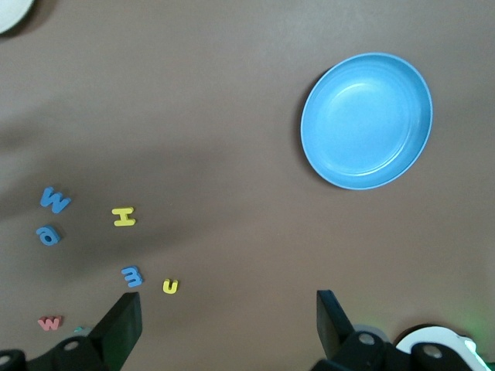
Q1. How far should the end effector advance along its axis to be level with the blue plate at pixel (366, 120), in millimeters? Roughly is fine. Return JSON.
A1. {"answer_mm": 304}

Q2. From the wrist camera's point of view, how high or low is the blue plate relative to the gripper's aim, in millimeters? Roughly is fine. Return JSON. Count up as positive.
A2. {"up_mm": 126}

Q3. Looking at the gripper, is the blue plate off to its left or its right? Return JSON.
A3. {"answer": "right"}

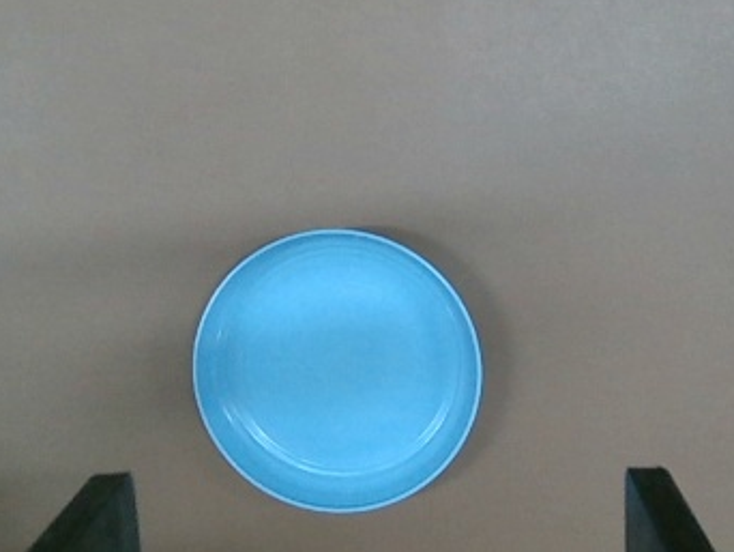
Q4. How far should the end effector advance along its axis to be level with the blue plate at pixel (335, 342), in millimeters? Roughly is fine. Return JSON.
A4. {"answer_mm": 410}

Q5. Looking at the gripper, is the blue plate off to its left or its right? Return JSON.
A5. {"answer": "left"}

